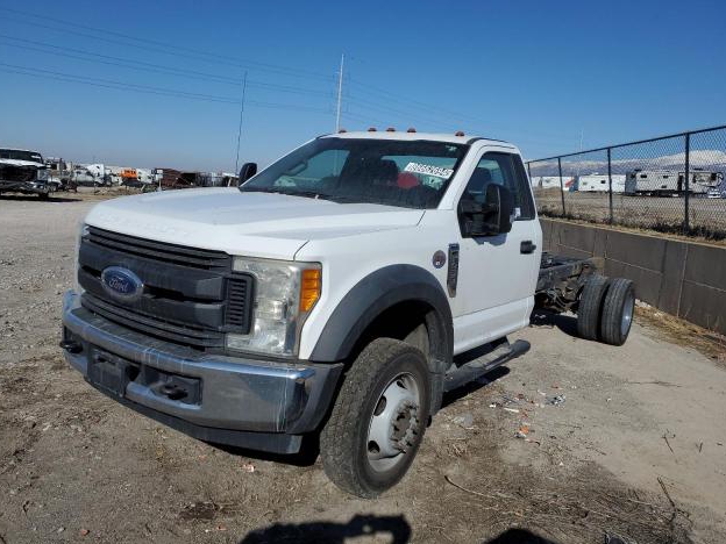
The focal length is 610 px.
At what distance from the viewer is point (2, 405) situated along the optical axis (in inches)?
157

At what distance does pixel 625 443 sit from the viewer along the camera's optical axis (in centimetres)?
431

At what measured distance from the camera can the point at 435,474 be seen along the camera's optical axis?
3.63 m

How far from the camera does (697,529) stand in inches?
128

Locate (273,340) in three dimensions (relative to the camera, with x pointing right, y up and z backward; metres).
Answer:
(-0.41, -0.31, -2.81)

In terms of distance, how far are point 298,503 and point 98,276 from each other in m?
1.65

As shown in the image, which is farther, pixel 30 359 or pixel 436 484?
pixel 30 359

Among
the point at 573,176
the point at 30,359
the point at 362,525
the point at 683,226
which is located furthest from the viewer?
the point at 573,176

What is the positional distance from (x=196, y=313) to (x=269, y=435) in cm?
67

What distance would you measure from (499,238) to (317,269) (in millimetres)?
2002

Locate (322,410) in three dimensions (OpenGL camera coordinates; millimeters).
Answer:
(-187, -646, -2848)

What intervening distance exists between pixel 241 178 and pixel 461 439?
287 cm

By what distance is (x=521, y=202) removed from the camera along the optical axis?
508 centimetres

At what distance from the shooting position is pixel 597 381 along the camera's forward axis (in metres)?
5.68

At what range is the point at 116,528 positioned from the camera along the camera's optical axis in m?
2.87

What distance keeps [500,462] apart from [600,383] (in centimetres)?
224

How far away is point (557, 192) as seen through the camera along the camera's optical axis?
586 inches

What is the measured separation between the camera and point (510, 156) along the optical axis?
5021 millimetres

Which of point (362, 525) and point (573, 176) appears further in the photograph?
point (573, 176)

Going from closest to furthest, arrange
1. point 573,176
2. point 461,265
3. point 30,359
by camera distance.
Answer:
1. point 461,265
2. point 30,359
3. point 573,176

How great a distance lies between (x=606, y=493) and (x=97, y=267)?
124 inches

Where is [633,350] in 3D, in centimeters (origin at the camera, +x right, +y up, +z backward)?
(301, -87, -684)
